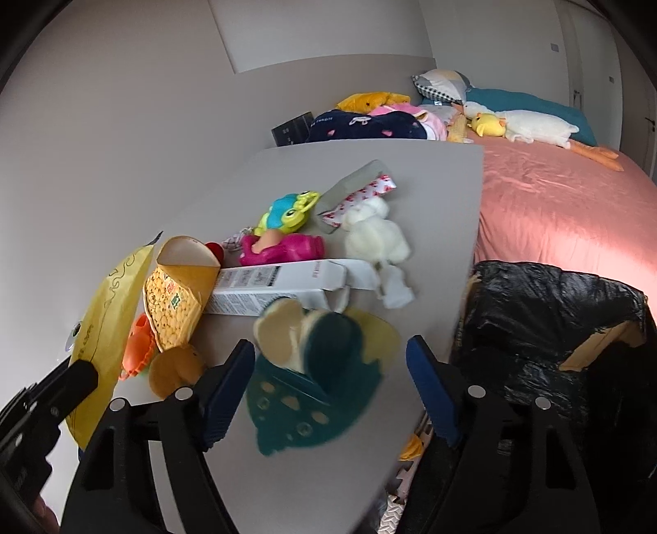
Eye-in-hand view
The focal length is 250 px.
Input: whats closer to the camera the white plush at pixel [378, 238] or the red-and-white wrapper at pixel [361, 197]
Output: The white plush.
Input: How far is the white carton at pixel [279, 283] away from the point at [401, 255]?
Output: 8.8cm.
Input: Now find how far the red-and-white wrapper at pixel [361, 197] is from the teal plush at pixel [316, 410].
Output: 16.9cm.
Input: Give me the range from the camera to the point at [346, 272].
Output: 15.8cm.
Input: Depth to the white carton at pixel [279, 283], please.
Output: 16.1cm.
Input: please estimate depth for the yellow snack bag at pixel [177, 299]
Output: 17.6cm.
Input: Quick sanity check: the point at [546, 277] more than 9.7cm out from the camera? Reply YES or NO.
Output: YES.
